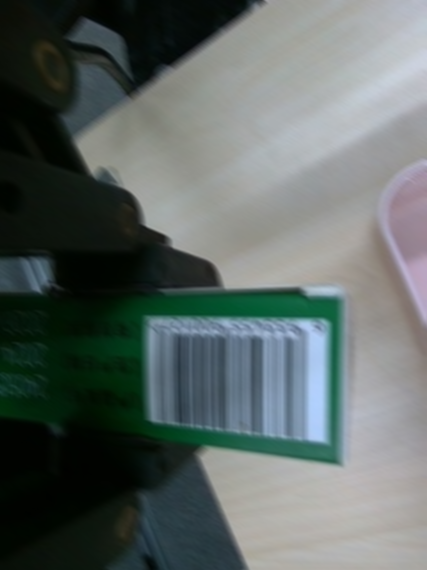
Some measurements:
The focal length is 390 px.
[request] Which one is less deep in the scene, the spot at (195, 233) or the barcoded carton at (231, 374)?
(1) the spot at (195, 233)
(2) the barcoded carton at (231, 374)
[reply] 2
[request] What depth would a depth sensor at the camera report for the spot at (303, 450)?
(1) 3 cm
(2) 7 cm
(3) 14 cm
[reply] 2
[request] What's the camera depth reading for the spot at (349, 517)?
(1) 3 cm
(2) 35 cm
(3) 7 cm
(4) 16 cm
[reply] 2
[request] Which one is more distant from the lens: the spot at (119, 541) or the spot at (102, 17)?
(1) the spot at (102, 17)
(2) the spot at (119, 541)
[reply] 1
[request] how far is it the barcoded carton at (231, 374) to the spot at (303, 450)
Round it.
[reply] 2 cm
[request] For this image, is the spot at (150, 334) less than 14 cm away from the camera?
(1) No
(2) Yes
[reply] 2
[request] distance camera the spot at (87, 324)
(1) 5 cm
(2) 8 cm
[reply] 2
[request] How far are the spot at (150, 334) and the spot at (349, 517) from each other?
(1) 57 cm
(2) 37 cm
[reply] 2
